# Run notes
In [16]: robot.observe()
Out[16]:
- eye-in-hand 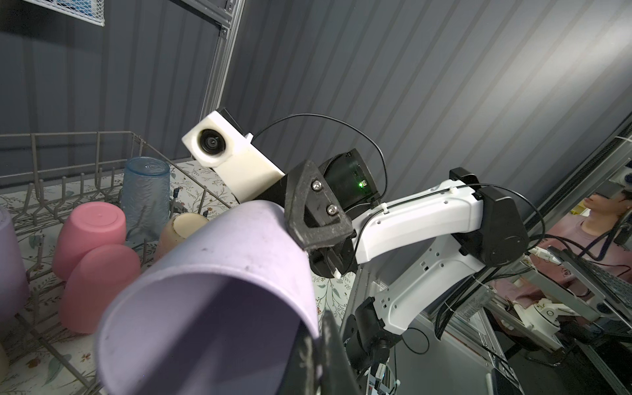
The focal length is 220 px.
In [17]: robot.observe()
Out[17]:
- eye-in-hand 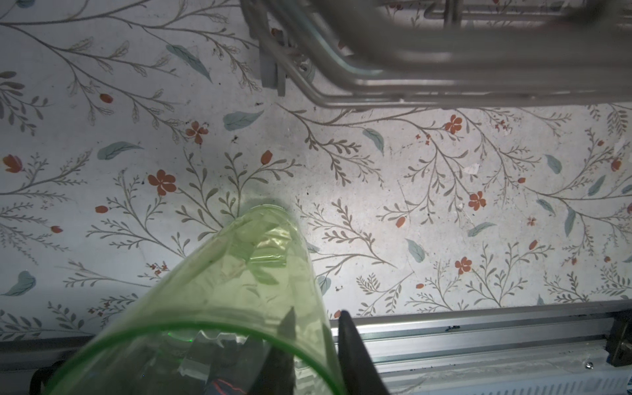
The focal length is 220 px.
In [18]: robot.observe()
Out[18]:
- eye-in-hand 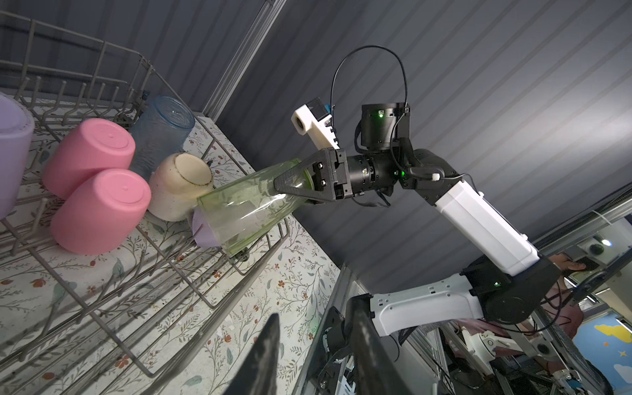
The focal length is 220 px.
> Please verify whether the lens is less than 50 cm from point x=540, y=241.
No.
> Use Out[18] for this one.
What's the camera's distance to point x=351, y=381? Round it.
Depth: 51 cm.
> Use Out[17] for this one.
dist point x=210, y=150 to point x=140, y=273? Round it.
They're about 12 cm apart.
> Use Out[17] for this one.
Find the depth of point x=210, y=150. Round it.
I'd estimate 17 cm.
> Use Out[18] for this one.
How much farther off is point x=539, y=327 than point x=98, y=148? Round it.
Close to 23 cm.
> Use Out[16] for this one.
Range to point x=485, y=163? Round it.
It's roughly 58 cm from the lens.
